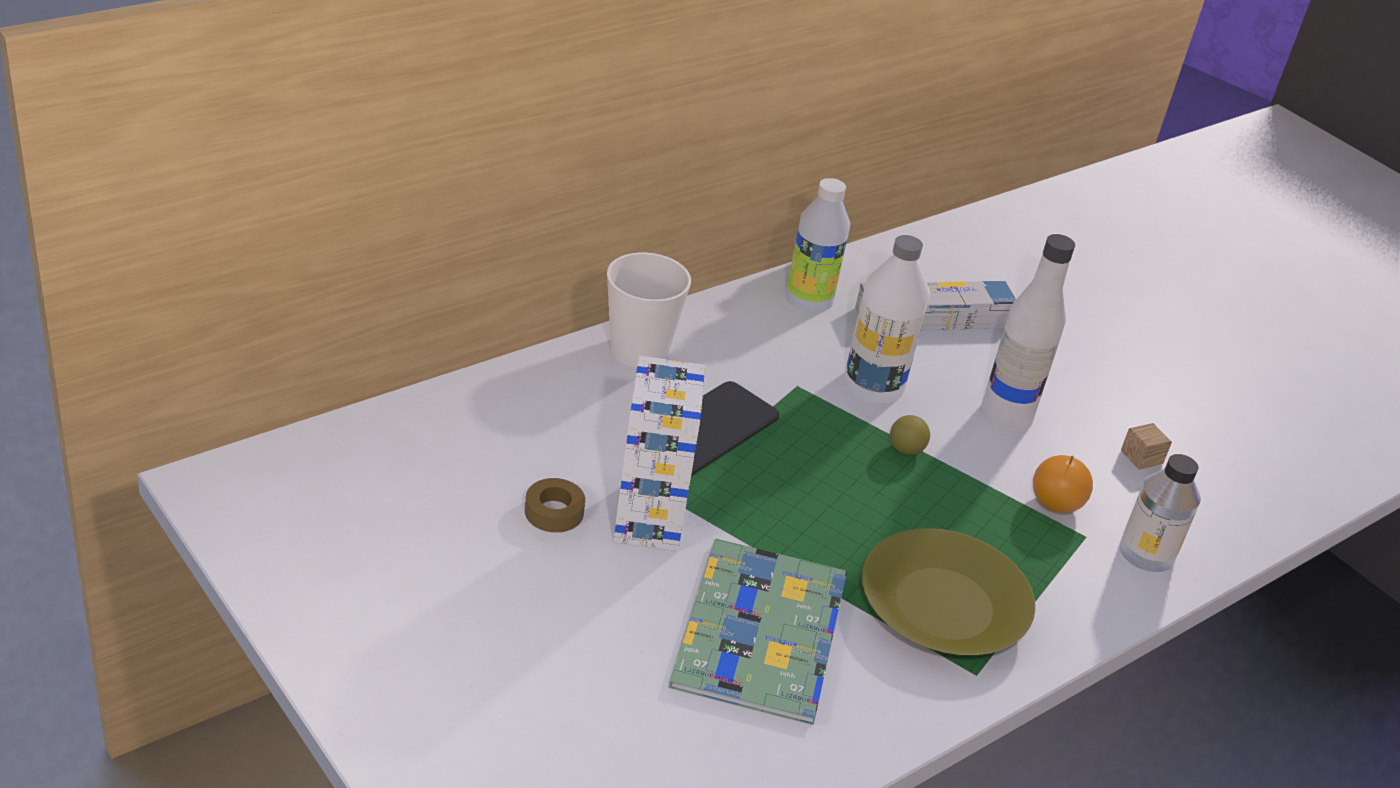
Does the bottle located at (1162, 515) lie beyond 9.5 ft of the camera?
No
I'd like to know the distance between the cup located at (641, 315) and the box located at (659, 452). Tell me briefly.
Best guess: 0.9 ft.
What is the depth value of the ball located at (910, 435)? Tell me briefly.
Around 5.7 ft.
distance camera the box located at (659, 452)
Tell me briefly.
I'd say 5.0 ft.
